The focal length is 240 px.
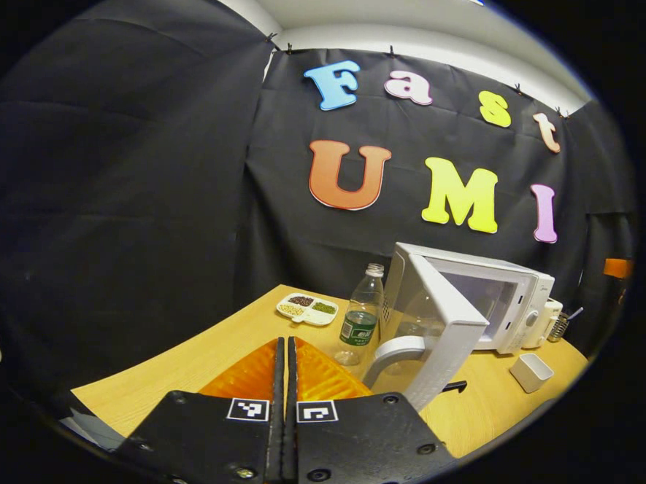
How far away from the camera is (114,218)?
446 mm

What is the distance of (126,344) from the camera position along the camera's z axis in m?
0.488

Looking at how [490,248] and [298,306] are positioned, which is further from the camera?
[490,248]

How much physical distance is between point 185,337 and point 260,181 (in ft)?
2.384

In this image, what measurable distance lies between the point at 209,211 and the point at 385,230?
61.6 cm

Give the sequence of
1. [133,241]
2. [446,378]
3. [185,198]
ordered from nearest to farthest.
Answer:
[446,378] → [133,241] → [185,198]

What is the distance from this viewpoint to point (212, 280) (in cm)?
76.3

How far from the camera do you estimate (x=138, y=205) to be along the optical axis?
0.502 metres

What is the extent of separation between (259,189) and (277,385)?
817 mm

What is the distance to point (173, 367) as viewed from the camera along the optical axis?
0.252 meters

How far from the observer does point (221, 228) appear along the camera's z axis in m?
0.763

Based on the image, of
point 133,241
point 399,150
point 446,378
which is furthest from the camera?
point 399,150

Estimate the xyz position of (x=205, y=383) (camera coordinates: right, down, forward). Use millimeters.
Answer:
(-159, 232, 244)

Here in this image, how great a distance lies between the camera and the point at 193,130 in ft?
1.915

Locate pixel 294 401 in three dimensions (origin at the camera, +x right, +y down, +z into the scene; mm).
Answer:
(-9, 72, 72)

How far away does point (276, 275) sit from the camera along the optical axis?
0.880m

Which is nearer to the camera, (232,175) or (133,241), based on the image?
(133,241)

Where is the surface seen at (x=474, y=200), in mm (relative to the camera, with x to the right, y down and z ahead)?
(603, -177, 767)

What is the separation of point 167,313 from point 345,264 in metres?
0.657

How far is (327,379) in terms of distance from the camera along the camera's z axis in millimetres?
92

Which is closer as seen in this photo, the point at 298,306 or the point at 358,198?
the point at 298,306

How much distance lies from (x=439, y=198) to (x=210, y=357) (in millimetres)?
886

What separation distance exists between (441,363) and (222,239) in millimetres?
799
